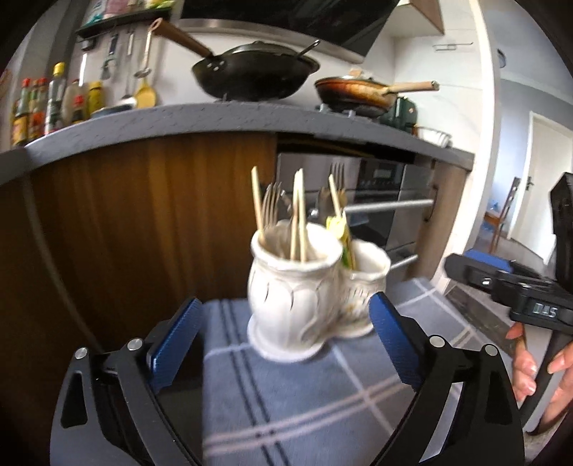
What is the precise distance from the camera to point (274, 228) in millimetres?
224

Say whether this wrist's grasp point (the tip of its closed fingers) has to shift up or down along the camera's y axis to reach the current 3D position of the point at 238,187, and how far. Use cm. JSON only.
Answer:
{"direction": "up", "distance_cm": 11.7}

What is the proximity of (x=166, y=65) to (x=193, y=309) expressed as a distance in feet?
2.96

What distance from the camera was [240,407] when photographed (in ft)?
0.59

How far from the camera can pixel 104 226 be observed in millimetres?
269

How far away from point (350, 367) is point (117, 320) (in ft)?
1.47

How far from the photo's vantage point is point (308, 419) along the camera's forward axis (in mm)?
171

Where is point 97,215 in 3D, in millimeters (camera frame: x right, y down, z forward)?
(-301, -34, 255)

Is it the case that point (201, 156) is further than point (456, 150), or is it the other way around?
point (456, 150)

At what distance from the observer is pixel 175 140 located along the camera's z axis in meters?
0.27

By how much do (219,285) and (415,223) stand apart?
654mm

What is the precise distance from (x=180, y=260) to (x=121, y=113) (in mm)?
265

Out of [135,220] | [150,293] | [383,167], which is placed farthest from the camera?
[383,167]

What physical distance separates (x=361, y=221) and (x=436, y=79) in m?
1.05

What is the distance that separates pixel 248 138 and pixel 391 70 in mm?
1294

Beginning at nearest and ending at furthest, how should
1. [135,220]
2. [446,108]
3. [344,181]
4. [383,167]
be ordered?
[135,220] → [344,181] → [383,167] → [446,108]

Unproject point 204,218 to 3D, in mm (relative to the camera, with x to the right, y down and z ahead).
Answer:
(-138, -31, 351)

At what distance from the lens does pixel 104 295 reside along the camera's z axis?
30.8 centimetres

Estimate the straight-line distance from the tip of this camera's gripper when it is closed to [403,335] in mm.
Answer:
74

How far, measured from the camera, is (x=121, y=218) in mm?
280

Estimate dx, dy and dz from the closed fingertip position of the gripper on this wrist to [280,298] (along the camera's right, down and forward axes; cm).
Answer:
(-0.5, 1.8, 5.4)

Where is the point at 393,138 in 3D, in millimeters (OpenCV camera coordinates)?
(245, -226, 428)

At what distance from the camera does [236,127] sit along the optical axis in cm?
28.4

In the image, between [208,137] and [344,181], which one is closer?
[208,137]

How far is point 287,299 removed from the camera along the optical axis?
18.3cm

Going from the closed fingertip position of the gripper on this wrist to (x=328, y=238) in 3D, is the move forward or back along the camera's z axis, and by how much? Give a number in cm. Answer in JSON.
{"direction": "forward", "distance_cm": 8.2}

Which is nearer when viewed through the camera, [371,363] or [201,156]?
[371,363]
